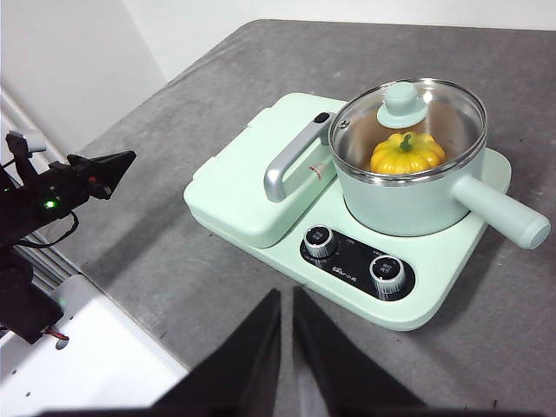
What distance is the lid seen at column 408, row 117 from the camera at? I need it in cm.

Along the camera's viewing axis, the lid seen at column 408, row 117 is 37.8 cm out.

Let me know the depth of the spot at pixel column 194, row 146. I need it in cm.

The depth of the spot at pixel column 194, row 146 is 75.7 cm.

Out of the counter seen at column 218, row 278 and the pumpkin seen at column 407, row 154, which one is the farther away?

From the camera's viewpoint, the farther of the counter seen at column 218, row 278 and the pumpkin seen at column 407, row 154 is the counter.

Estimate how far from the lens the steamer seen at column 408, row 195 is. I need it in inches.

In this image, the depth of the steamer seen at column 408, row 195 is roughly 14.6 in.

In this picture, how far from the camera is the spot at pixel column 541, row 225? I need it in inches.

In this image, the depth of the spot at pixel column 541, row 225 is roughly 12.4 in.

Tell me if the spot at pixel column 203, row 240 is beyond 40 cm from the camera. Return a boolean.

true

